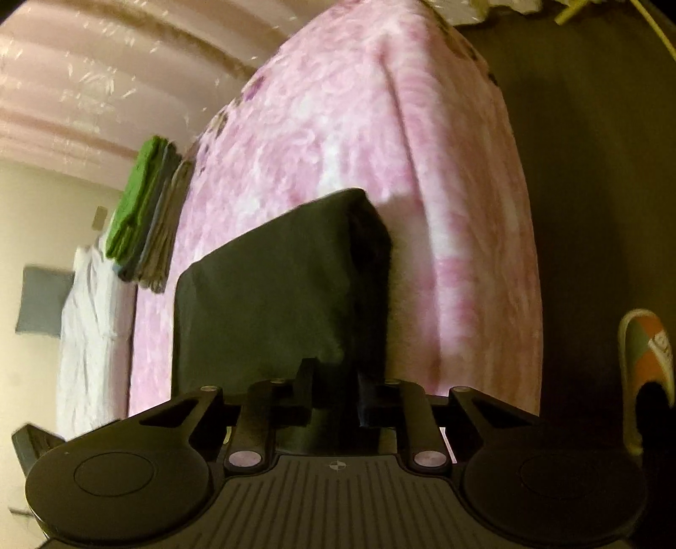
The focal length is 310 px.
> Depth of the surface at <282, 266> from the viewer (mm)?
Approximately 175 mm
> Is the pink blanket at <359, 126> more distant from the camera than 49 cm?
No
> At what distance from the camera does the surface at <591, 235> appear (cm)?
Approximately 50.4 cm
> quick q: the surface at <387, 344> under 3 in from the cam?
No
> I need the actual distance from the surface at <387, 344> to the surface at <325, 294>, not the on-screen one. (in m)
Approximately 0.052 m
